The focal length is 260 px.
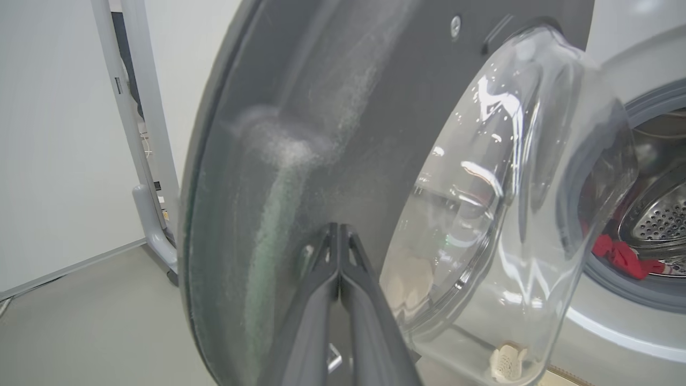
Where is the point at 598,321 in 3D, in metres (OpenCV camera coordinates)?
(0.410, 0.209, 0.397)

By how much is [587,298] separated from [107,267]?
3.368 ft

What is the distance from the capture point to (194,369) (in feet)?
1.572

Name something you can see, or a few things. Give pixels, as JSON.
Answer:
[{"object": "pale frame post", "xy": [144, 161]}]

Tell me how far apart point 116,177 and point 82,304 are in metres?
0.295

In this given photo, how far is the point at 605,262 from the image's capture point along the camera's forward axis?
38.7 centimetres

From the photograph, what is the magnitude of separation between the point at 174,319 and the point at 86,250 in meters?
0.315

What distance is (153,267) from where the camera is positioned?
667 mm

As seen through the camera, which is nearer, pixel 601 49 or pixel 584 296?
pixel 601 49

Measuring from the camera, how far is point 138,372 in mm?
456

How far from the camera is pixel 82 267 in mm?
636

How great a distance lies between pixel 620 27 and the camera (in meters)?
0.276

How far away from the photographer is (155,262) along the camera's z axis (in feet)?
2.240

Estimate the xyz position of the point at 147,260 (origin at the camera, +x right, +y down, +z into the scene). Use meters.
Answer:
(-0.520, 0.186, 0.687)

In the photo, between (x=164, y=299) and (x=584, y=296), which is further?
(x=164, y=299)

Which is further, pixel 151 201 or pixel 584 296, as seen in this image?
pixel 151 201

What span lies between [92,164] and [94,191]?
0.066 m

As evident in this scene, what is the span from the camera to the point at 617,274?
369mm
